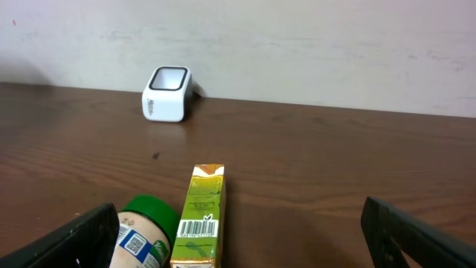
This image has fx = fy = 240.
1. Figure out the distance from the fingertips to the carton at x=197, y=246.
13.1 cm
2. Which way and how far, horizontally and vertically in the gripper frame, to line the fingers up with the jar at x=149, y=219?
left 8.0 cm, down 9.4 cm
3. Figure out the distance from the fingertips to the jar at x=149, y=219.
15.6 cm
